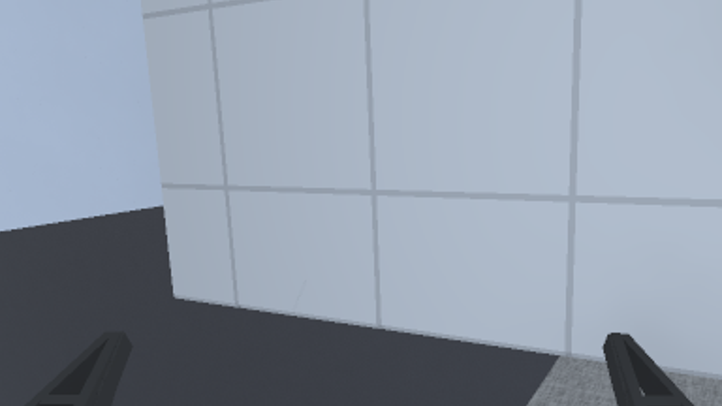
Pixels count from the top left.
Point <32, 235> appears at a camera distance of 196.0 cm.
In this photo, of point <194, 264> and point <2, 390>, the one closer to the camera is point <194, 264>.
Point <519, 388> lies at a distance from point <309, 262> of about 108.8 cm.
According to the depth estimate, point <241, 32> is 18.6 cm from the camera.
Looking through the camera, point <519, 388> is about 115.3 cm away.
